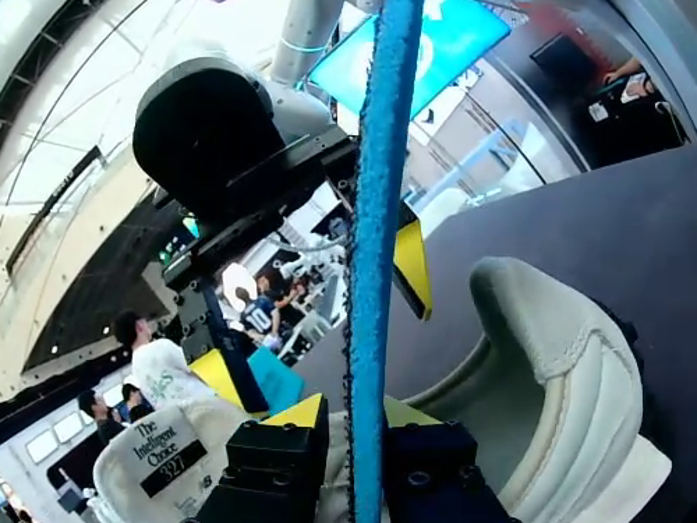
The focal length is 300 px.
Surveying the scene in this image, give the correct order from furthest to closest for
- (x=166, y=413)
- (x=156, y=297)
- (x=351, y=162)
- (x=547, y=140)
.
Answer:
1. (x=156, y=297)
2. (x=547, y=140)
3. (x=351, y=162)
4. (x=166, y=413)

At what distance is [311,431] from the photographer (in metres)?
0.080

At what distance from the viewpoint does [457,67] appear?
124.7 cm

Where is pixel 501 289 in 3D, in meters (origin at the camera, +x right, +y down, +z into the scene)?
(0.046, 0.008, 0.080)

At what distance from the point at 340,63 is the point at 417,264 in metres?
1.743

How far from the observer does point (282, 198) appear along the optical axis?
15.6 cm

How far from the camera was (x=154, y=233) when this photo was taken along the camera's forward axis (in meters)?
5.948

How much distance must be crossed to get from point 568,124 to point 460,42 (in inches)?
31.38

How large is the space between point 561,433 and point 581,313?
3.5 cm

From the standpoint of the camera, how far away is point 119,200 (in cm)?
479.3

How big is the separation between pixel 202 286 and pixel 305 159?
3.38 inches

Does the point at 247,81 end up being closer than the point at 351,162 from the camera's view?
Yes

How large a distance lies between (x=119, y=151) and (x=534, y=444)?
6997mm

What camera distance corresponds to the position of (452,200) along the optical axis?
1.526m

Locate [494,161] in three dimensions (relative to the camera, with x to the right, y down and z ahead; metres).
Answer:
(1.475, -1.048, 2.632)

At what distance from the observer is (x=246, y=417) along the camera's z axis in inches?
4.28

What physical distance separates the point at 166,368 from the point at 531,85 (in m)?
2.633

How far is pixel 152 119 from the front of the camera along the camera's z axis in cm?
9.8

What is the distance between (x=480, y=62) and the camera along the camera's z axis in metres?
1.381

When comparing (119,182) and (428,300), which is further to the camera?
(119,182)

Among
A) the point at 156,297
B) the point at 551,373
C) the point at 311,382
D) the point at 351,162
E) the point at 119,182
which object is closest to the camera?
the point at 551,373

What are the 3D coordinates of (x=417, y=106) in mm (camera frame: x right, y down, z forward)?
(370, -850, 1423)
